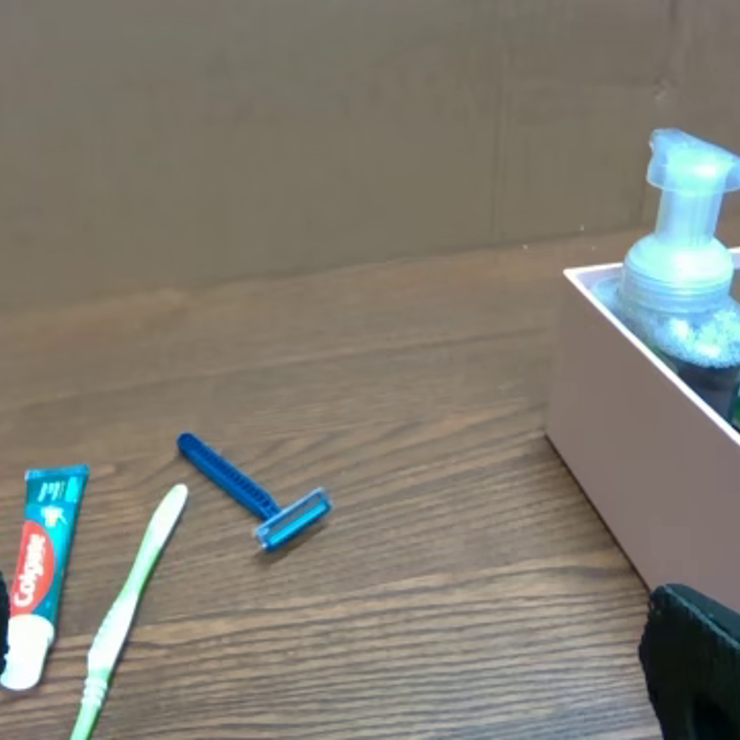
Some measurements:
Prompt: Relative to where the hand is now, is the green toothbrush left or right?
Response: left

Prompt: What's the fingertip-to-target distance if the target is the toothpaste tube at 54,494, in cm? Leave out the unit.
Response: 30.2

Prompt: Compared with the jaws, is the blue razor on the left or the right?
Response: left

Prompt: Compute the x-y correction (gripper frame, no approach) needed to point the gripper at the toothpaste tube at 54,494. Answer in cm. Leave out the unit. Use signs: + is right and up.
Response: [-14.4, -14.5]

